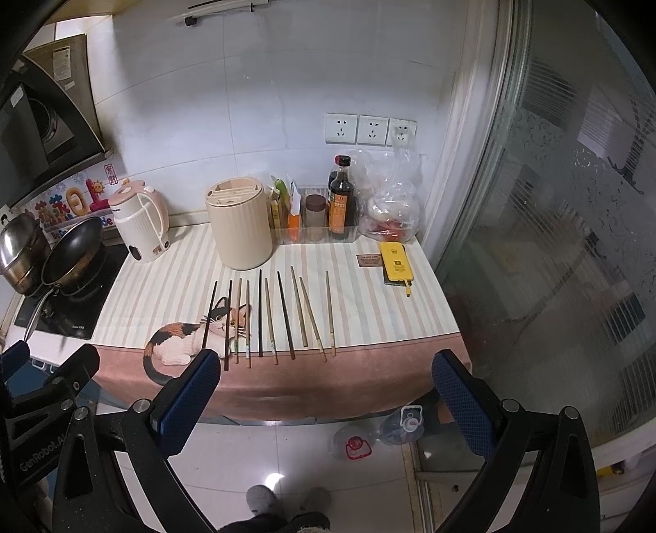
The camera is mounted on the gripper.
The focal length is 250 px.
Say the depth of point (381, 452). 88.6 cm
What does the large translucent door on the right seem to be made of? It seems to be made of frosted glass with a pattern.
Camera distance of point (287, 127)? 54.7 cm
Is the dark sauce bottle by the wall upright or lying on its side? Upright
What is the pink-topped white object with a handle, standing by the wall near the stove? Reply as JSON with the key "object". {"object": "kettle"}
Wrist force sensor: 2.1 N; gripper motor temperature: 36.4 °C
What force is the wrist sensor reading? 2.1 N
